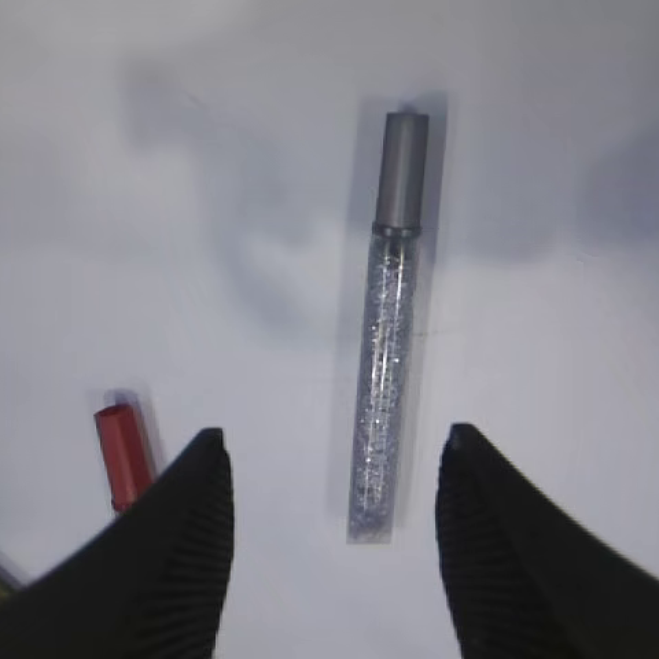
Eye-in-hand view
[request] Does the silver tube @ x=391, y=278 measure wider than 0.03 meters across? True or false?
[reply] false
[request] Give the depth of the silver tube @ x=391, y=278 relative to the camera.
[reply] 0.188 meters
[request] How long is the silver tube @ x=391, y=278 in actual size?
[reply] 0.134 meters
